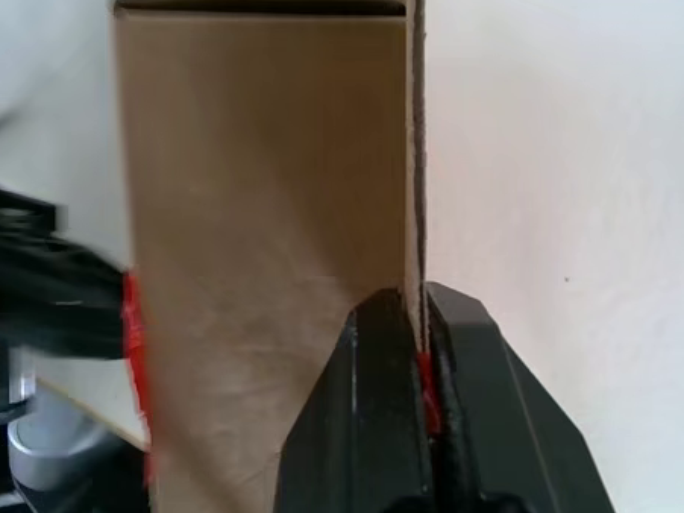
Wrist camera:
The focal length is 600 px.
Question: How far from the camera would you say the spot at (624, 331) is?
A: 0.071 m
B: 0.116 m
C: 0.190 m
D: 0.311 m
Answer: C

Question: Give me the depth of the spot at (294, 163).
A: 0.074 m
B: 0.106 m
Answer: B

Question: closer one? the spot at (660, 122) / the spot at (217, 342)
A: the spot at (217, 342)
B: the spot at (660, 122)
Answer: A

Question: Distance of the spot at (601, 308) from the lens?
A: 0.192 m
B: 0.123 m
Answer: A

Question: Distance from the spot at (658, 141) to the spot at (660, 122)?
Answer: 0.006 m

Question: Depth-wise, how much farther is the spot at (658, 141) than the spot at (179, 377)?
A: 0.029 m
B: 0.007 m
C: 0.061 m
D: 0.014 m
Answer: C

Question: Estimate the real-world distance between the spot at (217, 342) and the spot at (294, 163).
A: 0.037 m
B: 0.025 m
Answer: A

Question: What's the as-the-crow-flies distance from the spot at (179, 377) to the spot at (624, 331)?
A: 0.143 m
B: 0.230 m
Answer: A

